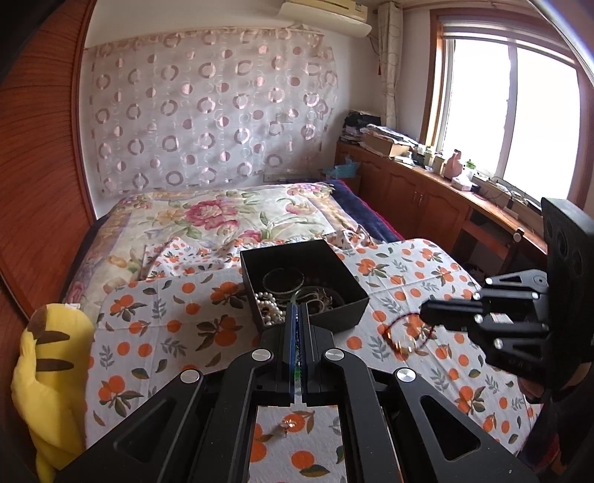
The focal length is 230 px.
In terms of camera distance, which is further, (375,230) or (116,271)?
(375,230)

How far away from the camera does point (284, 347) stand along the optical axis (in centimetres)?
8.5

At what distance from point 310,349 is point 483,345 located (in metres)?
0.12

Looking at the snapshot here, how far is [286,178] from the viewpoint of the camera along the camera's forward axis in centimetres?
215.7

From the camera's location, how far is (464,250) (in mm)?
1299

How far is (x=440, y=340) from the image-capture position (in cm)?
26.6

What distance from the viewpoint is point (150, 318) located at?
25.8 centimetres

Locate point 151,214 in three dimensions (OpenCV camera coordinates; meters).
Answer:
(-0.740, -0.194, 0.985)

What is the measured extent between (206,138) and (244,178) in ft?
1.77

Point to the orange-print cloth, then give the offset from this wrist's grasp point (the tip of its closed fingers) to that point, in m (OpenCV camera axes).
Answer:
[178,327], offset (-0.153, 0.061, 0.125)

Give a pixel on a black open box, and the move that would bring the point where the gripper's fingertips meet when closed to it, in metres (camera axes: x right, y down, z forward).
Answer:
(334,268), offset (0.053, -0.014, 0.190)

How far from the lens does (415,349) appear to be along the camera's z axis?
257mm

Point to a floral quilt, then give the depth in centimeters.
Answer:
(208,215), 104.9 centimeters

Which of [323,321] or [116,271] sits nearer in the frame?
[323,321]

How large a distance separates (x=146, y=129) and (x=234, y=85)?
0.83 metres

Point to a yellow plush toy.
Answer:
[48, 375]

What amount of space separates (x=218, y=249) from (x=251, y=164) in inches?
55.93

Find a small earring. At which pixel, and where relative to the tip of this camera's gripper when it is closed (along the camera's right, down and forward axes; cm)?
(287, 425), offset (-0.9, 13.4, 4.8)

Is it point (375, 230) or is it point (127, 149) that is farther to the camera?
point (127, 149)

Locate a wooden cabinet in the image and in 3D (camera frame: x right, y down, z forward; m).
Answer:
(415, 193), at (0.840, -0.419, 1.422)

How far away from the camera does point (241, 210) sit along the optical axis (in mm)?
1107

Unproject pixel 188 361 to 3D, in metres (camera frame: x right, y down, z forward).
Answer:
(-0.126, 0.125, 0.221)

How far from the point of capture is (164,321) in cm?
25.8
